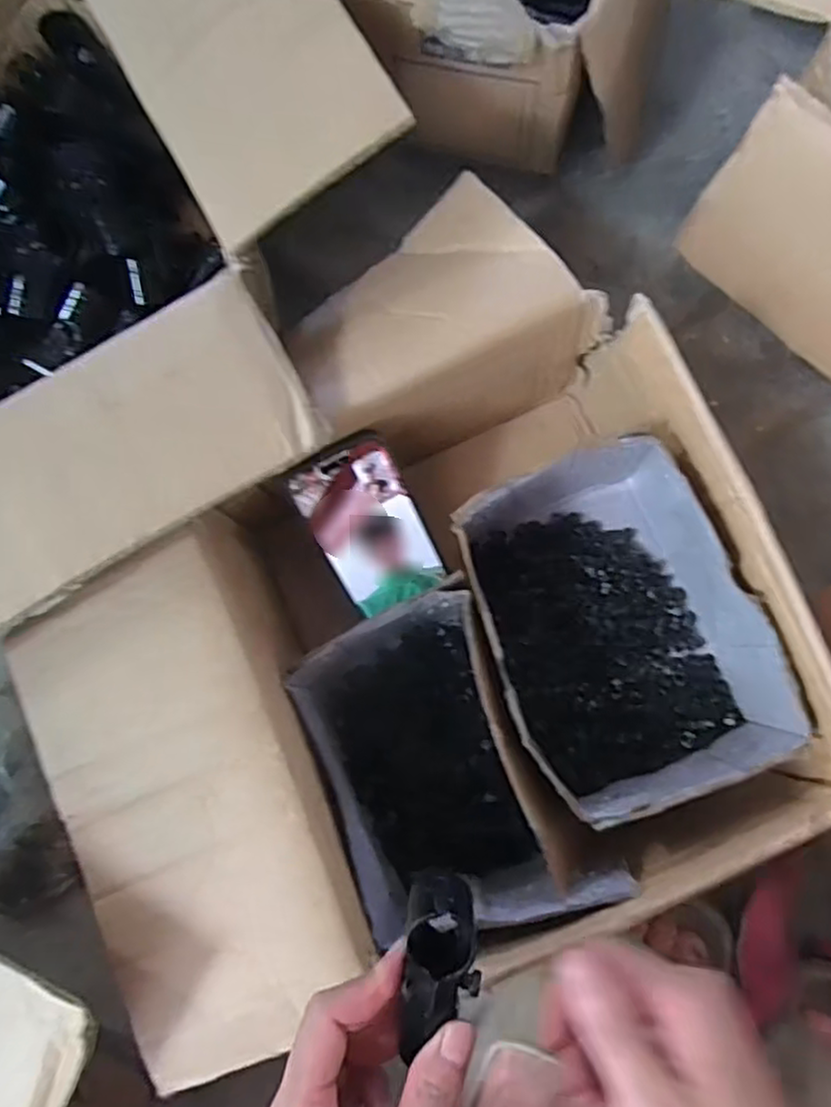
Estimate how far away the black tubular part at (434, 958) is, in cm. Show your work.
Edges: (423, 874), (407, 1067)
Real size parallel to the image plane ≈ 8.6 cm
Apparent size = √((423 - 407)² + (1067 - 874)²) = 194 px
Focal length ≈ 710 px
Distance from the camera = focal length · real size / apparent size = 710 · 8.6 / 194 = 31.5 cm
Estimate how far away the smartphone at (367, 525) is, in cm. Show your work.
Edges: (327, 450), (403, 602)
Real size parallel to the image plane ≈ 11.4 cm
Apparent size = √((403 - 327)² + (602 - 450)²) = 170 px
Distance from the camera = focal length · real size / apparent size = 710 · 11.4 / 170 = 47.6 cm
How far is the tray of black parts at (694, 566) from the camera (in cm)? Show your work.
Edges: (559, 460), (700, 798)
Real size parallel to the image plane ≈ 24.1 cm
Apparent size = √((700 - 559)² + (798 - 460)²) = 366 px
Distance from the camera = focal length · real size / apparent size = 710 · 24.1 / 366 = 46.8 cm
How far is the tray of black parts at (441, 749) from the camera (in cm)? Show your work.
Edges: (399, 606), (512, 929)
Real size parallel to the image plane ≈ 21.9 cm
Apparent size = √((512 - 399)² + (929 - 606)²) = 342 px
Distance from the camera = focal length · real size / apparent size = 710 · 21.9 / 342 = 45.5 cm
